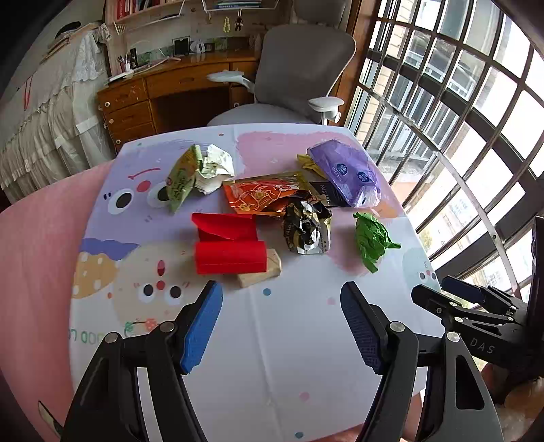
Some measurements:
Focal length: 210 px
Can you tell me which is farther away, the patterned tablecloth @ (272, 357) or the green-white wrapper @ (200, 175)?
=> the green-white wrapper
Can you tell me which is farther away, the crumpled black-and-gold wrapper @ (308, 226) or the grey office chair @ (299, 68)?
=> the grey office chair
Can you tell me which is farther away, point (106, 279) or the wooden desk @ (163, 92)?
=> the wooden desk @ (163, 92)
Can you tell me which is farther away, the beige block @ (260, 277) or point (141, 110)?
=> point (141, 110)
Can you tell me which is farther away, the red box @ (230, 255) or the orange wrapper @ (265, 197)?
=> the orange wrapper
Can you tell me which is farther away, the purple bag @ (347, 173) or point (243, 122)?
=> point (243, 122)
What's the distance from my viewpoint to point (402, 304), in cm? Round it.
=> approx. 27 centimeters
